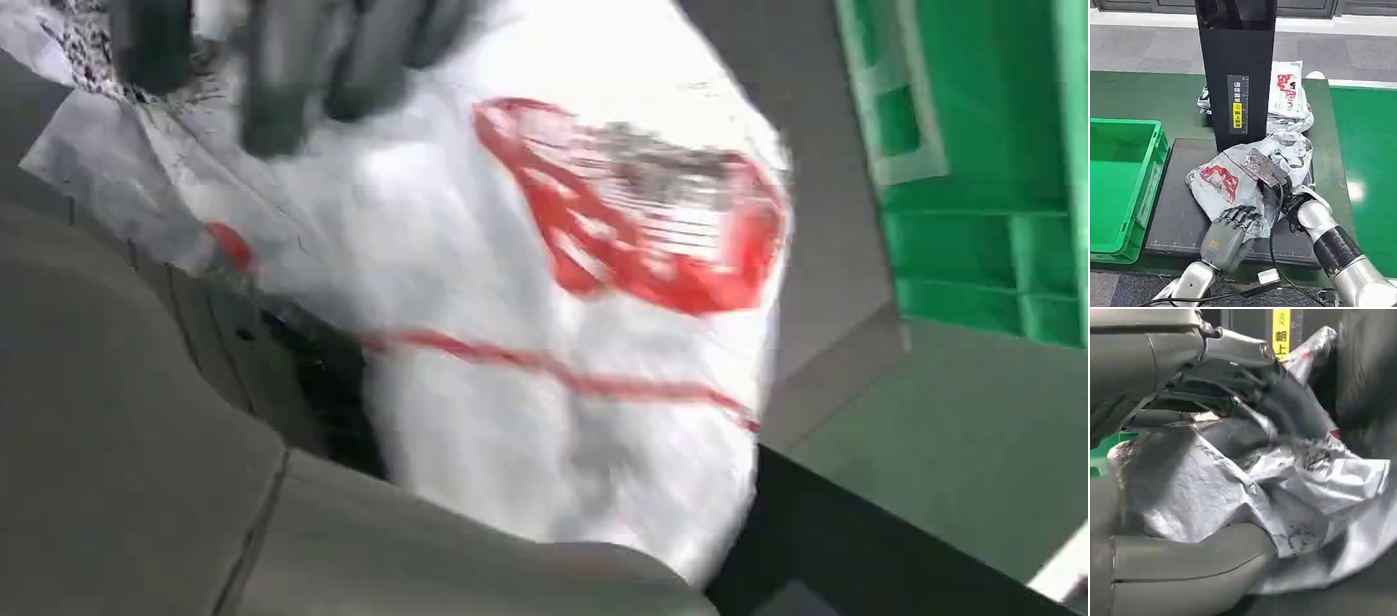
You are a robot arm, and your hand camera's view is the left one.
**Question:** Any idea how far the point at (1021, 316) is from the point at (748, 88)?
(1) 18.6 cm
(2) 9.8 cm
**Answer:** 1

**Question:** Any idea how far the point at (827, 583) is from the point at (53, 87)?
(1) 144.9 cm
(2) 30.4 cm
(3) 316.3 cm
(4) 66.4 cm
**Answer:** 2

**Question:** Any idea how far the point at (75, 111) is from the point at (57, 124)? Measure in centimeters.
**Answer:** 0.6 cm.

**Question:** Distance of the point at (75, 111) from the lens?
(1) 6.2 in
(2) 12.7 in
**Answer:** 1

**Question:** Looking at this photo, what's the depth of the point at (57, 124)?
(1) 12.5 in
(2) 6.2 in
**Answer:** 2

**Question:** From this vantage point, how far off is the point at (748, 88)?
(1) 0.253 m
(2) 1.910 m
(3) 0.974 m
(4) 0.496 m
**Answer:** 1

